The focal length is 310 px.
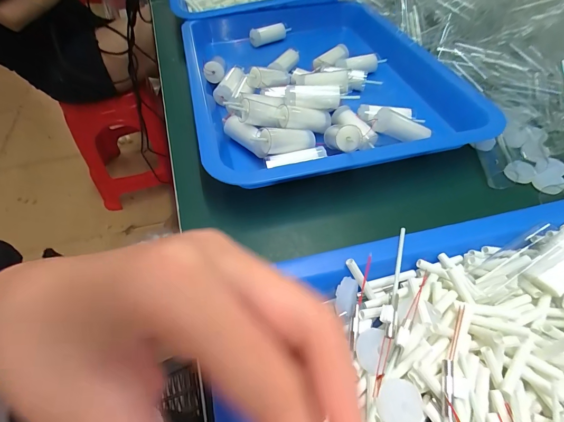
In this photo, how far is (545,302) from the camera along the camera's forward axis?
167 millimetres

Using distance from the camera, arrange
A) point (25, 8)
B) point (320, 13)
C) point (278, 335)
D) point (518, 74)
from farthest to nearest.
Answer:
1. point (25, 8)
2. point (320, 13)
3. point (518, 74)
4. point (278, 335)

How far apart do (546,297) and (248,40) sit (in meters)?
0.43

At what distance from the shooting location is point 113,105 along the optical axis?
936 millimetres

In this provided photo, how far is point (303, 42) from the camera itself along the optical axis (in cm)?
47.0

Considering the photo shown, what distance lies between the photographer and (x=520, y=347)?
0.479 ft

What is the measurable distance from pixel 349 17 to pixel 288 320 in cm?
48.2

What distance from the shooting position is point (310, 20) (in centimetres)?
47.3

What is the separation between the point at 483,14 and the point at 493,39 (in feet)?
0.10

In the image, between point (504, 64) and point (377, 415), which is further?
point (504, 64)

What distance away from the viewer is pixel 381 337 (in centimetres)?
15.5

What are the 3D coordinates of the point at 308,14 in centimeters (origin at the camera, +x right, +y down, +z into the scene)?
(4.0, -29.7, 46.3)

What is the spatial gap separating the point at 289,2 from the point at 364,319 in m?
0.44

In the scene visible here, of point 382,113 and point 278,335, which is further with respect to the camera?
point 382,113

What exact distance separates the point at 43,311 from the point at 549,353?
20.6cm

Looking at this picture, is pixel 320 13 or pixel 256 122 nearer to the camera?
pixel 256 122

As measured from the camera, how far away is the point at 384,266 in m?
0.18

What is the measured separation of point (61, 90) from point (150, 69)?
233mm

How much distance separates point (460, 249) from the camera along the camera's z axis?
188mm

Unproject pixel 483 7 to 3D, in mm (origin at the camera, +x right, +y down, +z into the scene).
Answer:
(243, -246, 369)

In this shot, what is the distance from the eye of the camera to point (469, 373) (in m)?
0.15

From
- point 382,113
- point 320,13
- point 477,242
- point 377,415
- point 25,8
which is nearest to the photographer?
point 377,415

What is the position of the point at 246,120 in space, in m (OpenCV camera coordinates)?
(-0.031, -0.080, 0.268)
